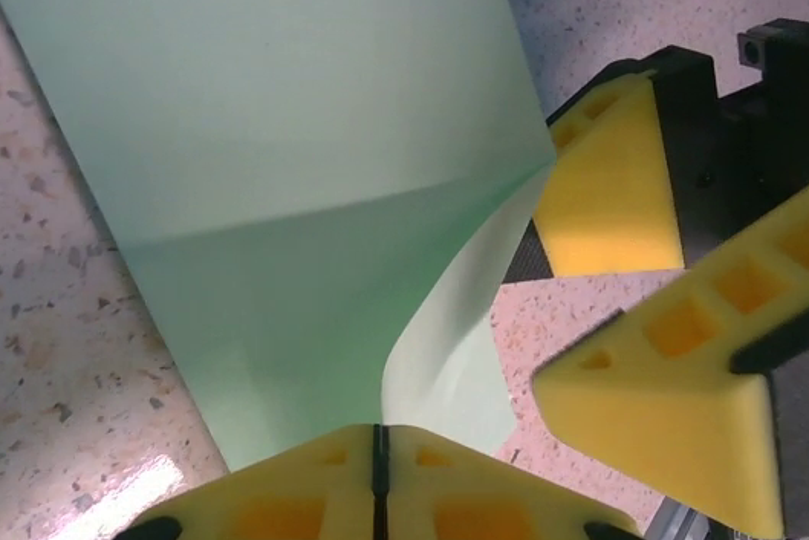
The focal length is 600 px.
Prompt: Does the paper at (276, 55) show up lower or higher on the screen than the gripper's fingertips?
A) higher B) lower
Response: A

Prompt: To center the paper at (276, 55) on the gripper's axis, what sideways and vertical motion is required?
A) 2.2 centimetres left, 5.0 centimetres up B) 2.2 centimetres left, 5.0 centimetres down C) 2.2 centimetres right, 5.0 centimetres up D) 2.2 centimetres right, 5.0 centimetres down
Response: A

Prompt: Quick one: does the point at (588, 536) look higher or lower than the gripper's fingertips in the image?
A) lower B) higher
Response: A

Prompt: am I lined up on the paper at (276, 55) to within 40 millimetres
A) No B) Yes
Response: A

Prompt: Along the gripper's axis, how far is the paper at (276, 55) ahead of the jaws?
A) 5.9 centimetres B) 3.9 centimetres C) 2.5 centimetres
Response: A

